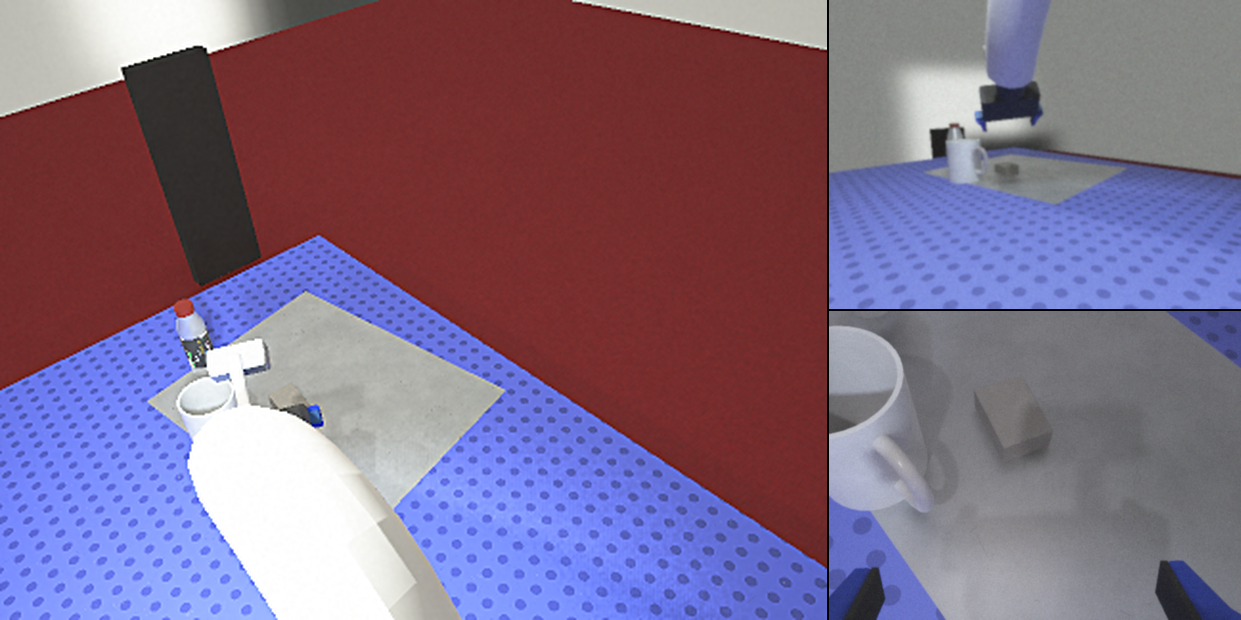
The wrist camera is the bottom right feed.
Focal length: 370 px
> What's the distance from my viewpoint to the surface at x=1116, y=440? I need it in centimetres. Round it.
31 cm
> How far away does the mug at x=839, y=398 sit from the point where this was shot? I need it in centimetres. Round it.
26 cm
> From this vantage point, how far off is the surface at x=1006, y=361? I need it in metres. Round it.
0.34 m
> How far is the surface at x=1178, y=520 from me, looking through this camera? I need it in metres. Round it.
0.28 m
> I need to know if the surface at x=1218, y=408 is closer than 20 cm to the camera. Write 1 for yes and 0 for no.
0
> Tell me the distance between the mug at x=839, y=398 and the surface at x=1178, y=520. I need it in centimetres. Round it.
26 cm
